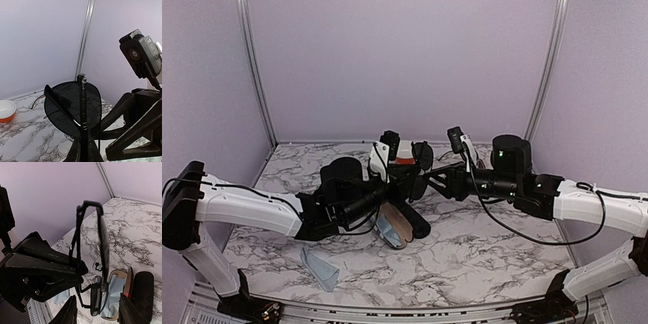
Question: What is the distance that the fingertips are from the blue cloth near (114, 300)?
(A) 24.4 cm
(B) 36.6 cm
(C) 16.3 cm
(D) 10.9 cm
Answer: (A)

Question: Straight-line distance, gripper fingertips to the black case near (143, 295)?
(A) 3.3 cm
(B) 6.2 cm
(C) 11.9 cm
(D) 22.6 cm
Answer: (D)

